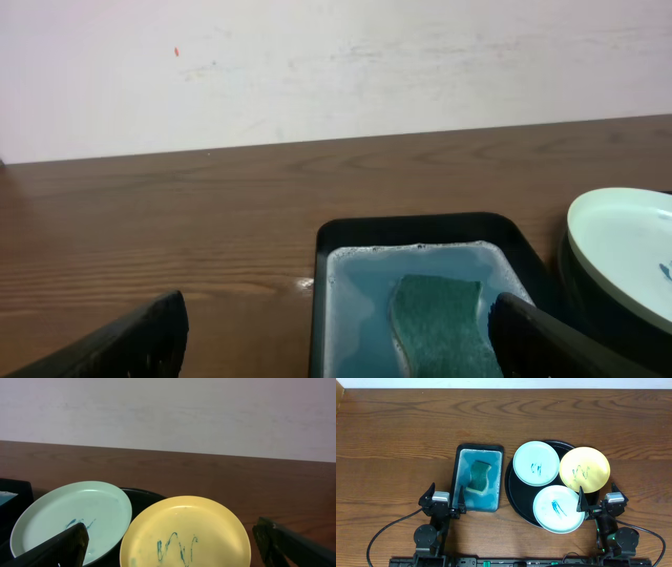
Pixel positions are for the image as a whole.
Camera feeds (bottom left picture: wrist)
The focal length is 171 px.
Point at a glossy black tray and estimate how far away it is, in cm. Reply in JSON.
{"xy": [139, 494], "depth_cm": 37.3}
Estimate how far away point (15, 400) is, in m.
0.59
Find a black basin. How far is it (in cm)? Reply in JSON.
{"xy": [12, 491], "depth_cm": 37.1}
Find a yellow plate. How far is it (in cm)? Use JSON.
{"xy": [187, 530], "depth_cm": 29.0}
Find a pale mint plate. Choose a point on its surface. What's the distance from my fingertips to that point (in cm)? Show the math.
Where the fingertips would meet: at (166, 534), depth ~ 9.5 cm
Pale mint plate: at (73, 515), depth ~ 31.4 cm
Ahead = object depth - fingertip depth = 31.4 - 9.5 = 21.9 cm
Right of the fingertips ~ -17.2 cm
Down from the fingertips ~ 4.6 cm
Total distance = sqrt(ahead**2 + right**2 + down**2) = sqrt(21.9**2 + (-17.2)**2 + 4.6**2) = 28.2 cm
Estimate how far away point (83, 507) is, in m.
0.33
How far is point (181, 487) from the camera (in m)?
0.42
